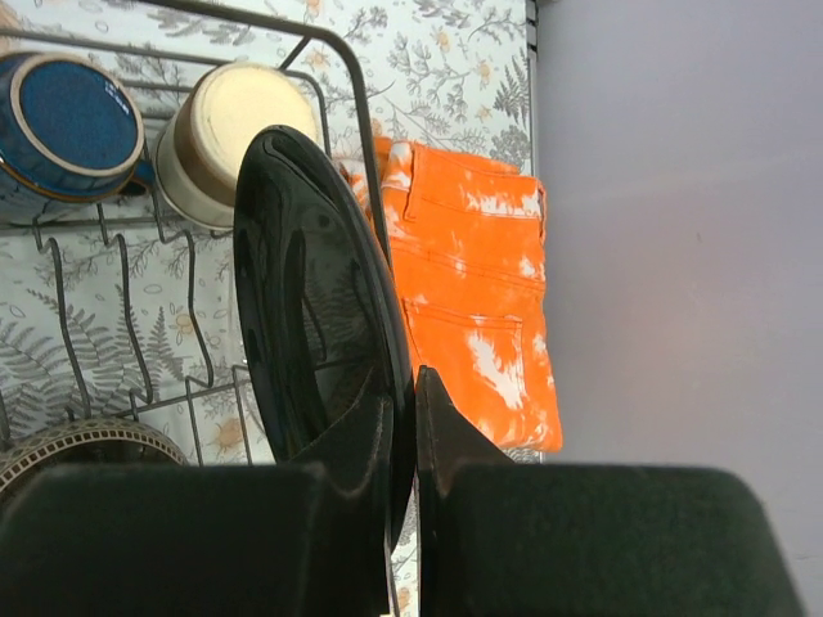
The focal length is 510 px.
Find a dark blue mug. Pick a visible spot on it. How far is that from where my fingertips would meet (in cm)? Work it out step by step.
Where the fingertips would meet: pixel (407, 379), depth ~ 14.9 cm
Dark blue mug: pixel (72, 135), depth ~ 20.5 cm
Ahead = object depth - fingertip depth = 20.5 - 14.9 = 5.6 cm
Right of the fingertips ~ -13.8 cm
Down from the fingertips ~ -9.2 cm
Distance = sqrt(ahead**2 + right**2 + down**2) = sqrt(5.6**2 + (-13.8)**2 + (-9.2)**2) = 17.5 cm
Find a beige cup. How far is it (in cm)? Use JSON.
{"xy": [238, 99], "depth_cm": 24.3}
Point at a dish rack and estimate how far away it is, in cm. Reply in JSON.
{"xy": [98, 219], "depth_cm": 29.6}
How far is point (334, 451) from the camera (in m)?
0.085
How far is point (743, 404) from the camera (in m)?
0.446
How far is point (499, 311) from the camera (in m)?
0.459
